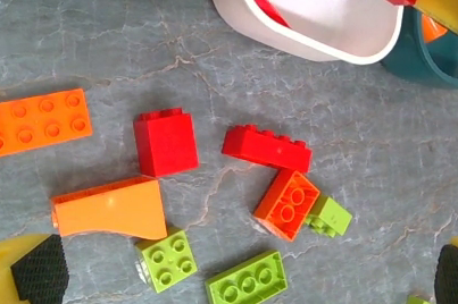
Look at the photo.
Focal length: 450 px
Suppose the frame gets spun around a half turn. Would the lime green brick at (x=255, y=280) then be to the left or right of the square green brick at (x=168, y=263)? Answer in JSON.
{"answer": "left"}
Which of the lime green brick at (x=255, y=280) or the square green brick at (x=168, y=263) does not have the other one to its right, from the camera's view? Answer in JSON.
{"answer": "the lime green brick"}
